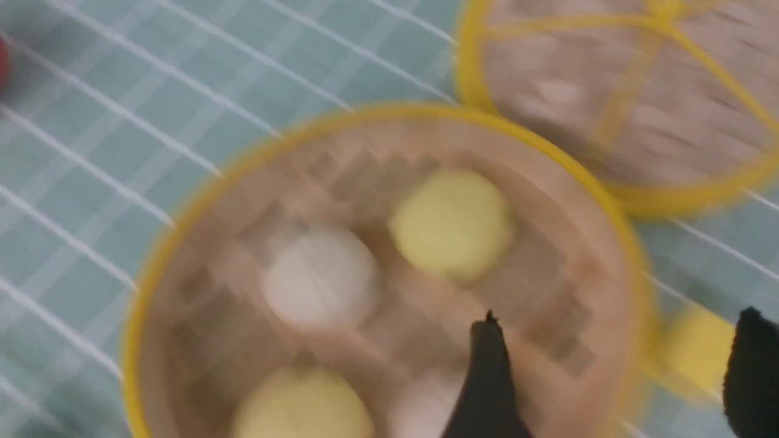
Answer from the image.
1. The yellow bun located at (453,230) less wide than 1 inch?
No.
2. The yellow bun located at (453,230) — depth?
Approximately 284 millimeters.
